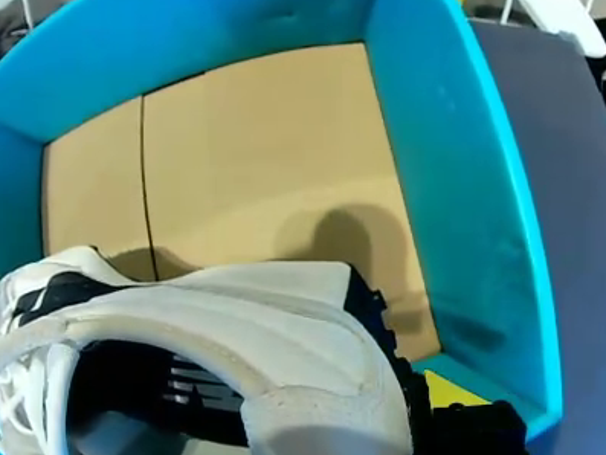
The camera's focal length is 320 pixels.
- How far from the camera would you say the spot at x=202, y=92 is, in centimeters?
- Around 25.9 centimeters
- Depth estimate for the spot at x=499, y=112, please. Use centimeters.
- Around 11.1 centimeters
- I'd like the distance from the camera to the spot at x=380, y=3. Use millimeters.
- Around 197 millimeters
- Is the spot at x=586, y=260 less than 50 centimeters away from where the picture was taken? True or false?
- True
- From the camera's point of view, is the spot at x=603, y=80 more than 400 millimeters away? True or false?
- True
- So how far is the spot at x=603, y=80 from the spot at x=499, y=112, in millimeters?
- Around 1498 millimeters
